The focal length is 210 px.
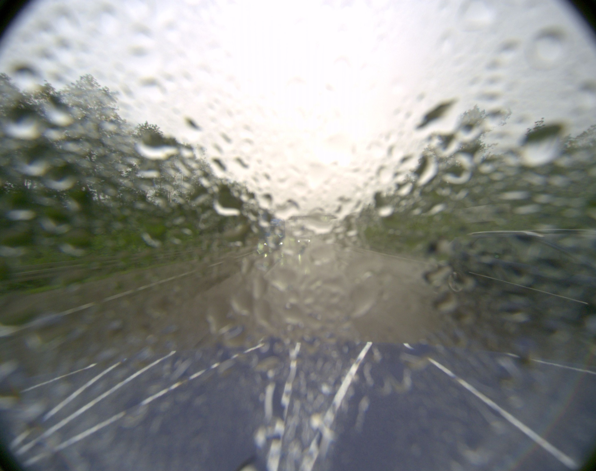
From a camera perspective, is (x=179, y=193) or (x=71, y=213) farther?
(x=179, y=193)

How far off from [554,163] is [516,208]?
63.0 feet

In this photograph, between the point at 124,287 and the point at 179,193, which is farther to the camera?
the point at 179,193

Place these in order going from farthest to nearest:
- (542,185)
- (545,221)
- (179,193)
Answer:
(179,193) > (542,185) > (545,221)

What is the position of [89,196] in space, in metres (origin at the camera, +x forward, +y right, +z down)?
(34.13, -34.14, -6.73)

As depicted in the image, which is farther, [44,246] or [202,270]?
[44,246]

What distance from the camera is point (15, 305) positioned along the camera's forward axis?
19.8ft

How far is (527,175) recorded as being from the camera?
25.9 meters

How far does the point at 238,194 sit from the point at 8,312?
211ft

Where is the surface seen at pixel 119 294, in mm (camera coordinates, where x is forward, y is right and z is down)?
(6847, -5863, 1849)

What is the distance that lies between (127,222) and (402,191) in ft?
246

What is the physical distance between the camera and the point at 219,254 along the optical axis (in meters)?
22.1

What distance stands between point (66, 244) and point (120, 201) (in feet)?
56.4

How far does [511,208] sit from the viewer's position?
16.2 m

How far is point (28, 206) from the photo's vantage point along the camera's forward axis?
30626mm

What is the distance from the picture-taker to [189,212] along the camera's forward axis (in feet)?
129

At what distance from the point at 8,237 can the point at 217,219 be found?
26.6 meters

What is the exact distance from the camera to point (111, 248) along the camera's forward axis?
16490 mm

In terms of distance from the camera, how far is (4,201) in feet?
110

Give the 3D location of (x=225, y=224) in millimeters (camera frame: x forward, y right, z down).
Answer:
(41986, -14752, -2624)

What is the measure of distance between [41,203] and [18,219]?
3356mm

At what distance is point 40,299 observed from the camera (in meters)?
6.63

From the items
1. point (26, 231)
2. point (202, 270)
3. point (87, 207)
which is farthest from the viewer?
point (87, 207)
